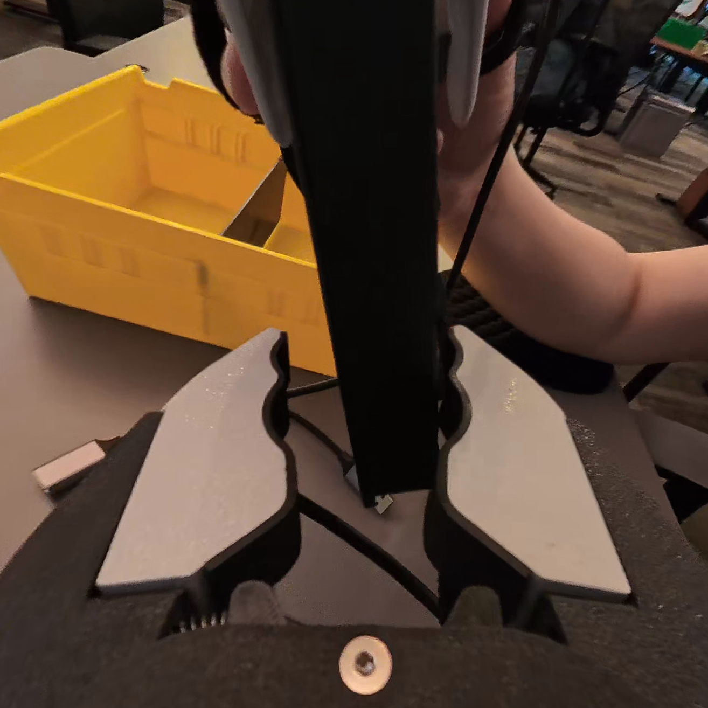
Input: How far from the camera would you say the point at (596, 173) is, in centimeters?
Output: In this image, the depth of the point at (596, 173) is roughly 307.4 centimeters.
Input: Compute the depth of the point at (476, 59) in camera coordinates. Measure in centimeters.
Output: The range from the camera to the point at (476, 59) is 9.9 centimeters.
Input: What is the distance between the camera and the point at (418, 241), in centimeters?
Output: The point at (418, 241) lies at roughly 8.0 centimeters from the camera.
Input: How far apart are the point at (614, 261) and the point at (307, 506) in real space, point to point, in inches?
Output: The straight-line distance between the point at (614, 261) and the point at (307, 506) is 11.9 inches.
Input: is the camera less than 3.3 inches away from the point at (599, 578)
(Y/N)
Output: Y.
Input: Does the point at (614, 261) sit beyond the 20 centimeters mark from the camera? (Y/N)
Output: Y.
